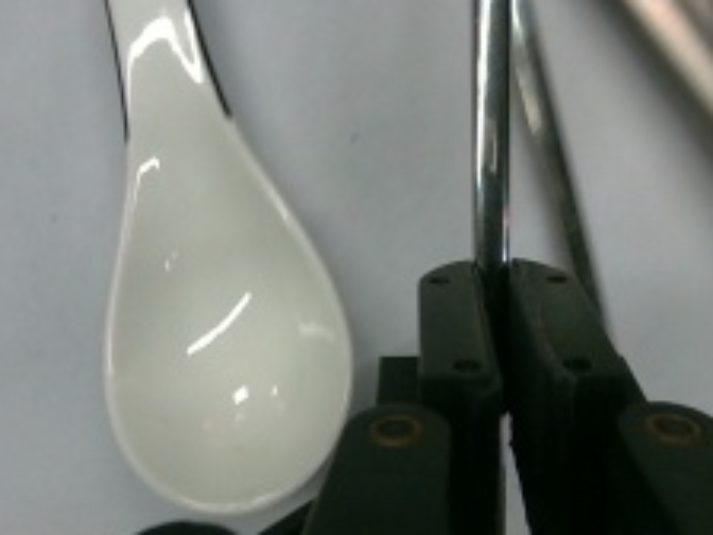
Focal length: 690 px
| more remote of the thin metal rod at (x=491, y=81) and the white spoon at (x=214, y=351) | white spoon |
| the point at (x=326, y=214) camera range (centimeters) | 13.7 |
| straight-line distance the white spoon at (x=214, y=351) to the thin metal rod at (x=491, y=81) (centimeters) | 7.3 |
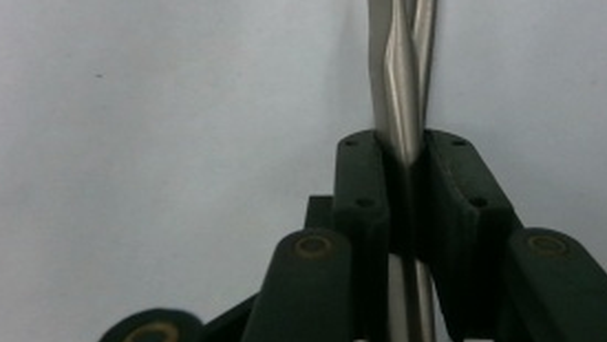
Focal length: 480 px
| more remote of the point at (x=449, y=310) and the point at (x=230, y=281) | point at (x=230, y=281) |
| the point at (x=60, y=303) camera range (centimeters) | 12.6 |
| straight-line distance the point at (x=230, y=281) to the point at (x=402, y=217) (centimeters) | 4.9 |
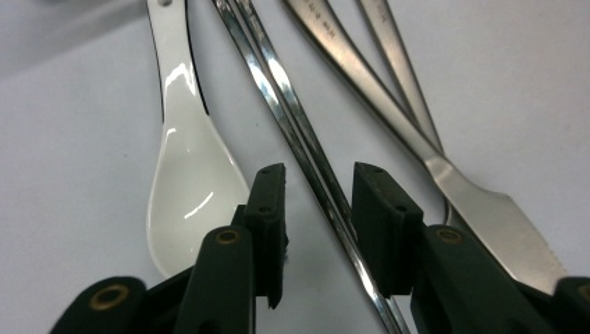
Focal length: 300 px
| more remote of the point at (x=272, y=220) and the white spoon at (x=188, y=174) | white spoon at (x=188, y=174) |
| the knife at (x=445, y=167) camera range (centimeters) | 14.0 |
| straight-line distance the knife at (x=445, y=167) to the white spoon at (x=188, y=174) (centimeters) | 11.8 |
